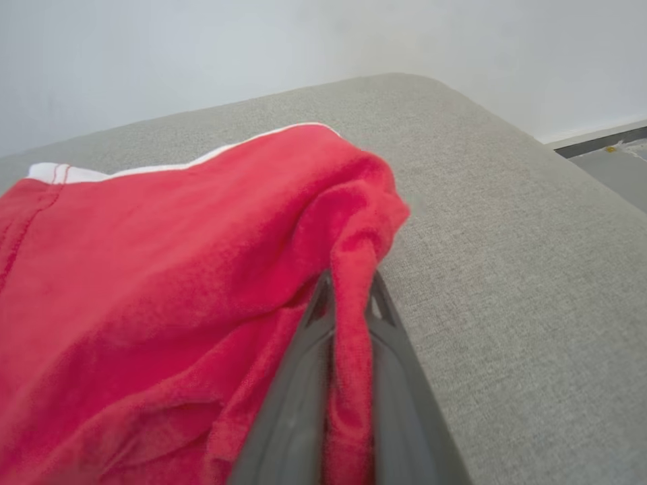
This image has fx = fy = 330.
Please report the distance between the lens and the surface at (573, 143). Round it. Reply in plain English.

Approximately 77 cm.

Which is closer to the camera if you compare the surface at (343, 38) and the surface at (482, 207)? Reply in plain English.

It looks like the surface at (482, 207) is nearer.

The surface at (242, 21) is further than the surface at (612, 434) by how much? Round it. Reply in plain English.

Around 38 cm, I think.

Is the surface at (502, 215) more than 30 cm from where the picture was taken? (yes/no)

No.

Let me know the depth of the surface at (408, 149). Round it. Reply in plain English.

That's 26 cm.

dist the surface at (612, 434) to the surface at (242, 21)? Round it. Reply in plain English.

They're about 58 cm apart.

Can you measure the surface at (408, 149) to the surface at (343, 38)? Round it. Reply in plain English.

The distance is about 35 cm.

